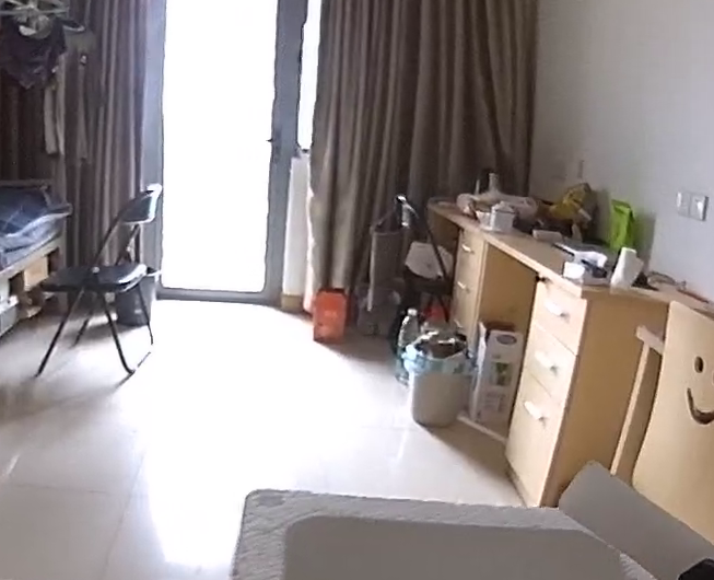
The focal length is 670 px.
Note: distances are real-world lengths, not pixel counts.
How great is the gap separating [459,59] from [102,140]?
6.421 feet

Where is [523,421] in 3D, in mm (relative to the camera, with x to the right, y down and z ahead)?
(544, 404, 2108)

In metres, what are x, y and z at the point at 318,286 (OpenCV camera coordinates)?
(-0.203, -0.020, 3.611)

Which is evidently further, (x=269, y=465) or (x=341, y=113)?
(x=341, y=113)

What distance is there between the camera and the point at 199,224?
3745mm

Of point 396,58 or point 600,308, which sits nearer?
point 600,308

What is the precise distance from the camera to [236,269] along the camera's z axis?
382.6 centimetres

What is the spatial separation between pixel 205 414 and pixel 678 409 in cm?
170.3

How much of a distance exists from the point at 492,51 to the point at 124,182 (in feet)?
6.947

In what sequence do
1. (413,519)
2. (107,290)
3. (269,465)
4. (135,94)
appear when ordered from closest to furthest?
(413,519)
(269,465)
(107,290)
(135,94)

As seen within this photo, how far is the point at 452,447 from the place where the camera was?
240.2cm

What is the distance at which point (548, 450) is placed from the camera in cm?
188.1

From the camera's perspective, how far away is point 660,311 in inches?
68.29

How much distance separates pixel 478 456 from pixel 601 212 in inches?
46.51

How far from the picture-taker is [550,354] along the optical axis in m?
1.948

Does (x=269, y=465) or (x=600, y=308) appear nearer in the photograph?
(x=600, y=308)

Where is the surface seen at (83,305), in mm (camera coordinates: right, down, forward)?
(-1341, 49, 3147)

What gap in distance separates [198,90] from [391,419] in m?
2.158

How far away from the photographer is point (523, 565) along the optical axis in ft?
0.853

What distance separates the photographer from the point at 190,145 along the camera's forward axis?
364.6 cm

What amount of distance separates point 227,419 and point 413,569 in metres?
2.203

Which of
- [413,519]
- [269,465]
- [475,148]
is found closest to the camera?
[413,519]

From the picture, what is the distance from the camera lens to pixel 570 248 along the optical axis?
7.506 ft
